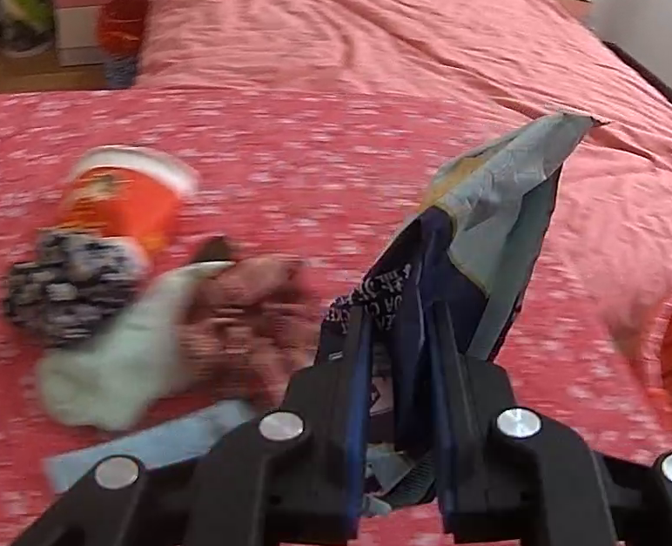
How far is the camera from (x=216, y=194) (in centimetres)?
37.9

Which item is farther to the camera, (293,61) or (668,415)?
(293,61)

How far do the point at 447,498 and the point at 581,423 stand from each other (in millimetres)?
259

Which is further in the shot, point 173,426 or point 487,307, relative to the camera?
point 173,426

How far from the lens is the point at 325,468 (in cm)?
7.7

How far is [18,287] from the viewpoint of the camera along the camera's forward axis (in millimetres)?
243

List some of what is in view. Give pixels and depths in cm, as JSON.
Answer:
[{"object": "pale blue tube", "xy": [160, 446], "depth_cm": 23.4}, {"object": "red paper cup", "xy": [125, 202], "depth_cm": 30.6}]

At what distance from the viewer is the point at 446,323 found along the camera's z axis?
108mm

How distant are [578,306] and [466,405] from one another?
305mm

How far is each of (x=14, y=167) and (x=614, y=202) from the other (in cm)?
90.8

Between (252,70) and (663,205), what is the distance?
2.778 feet

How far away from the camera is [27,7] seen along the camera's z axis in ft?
5.555

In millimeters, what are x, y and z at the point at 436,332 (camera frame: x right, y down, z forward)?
(20, 12, 107)

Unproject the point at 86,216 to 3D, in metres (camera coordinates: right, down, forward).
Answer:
(-0.151, -0.029, 0.298)

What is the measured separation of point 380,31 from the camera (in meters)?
1.279

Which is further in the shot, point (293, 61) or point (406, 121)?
point (293, 61)

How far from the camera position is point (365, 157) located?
436 mm

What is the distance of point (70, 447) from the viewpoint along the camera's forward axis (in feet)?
0.784
